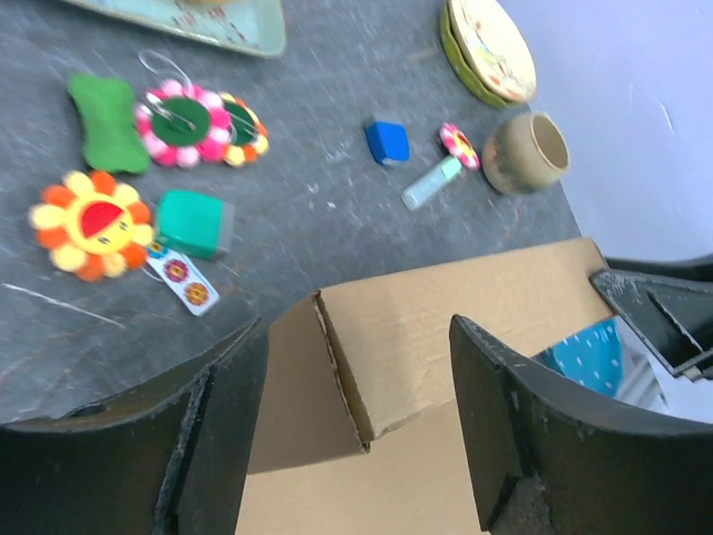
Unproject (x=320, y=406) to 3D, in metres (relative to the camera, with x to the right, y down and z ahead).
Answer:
(-0.017, 0.055, 0.174)

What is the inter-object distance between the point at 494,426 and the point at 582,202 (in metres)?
0.763

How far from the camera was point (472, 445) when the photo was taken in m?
0.118

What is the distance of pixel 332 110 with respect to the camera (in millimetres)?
456

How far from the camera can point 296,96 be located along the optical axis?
431 mm

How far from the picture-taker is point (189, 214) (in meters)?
0.309

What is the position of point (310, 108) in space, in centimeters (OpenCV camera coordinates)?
(-5.2, -16.1, 43.8)

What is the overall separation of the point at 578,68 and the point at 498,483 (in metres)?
0.802

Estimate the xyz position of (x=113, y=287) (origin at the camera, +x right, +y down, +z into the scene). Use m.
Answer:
(-0.164, 0.012, 0.285)

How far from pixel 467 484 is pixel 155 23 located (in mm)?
487

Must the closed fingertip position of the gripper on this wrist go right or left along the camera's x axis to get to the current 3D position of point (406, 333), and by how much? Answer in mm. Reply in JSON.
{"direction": "right", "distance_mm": 20}

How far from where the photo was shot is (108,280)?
0.284 meters

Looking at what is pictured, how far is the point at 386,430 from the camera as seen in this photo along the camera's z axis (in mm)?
162

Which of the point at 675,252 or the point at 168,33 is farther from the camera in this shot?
the point at 675,252

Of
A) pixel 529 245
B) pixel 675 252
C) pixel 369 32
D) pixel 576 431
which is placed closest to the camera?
pixel 576 431

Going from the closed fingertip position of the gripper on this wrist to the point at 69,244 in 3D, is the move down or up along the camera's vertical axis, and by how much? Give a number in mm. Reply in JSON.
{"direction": "up", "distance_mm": 33}

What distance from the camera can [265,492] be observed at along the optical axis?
0.306m

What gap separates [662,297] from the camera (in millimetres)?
291

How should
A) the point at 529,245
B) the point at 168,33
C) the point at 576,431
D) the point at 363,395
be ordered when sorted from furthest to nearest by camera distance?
1. the point at 529,245
2. the point at 168,33
3. the point at 363,395
4. the point at 576,431

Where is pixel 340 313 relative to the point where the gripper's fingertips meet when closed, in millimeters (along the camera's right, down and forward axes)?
(-7, -1, 20)

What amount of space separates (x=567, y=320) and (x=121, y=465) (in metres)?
0.261

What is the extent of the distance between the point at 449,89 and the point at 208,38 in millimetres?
357

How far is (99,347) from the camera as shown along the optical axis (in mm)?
271

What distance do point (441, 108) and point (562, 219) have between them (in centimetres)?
28.6

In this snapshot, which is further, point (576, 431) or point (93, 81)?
point (93, 81)

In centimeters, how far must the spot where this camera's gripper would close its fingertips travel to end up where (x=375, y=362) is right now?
2.8
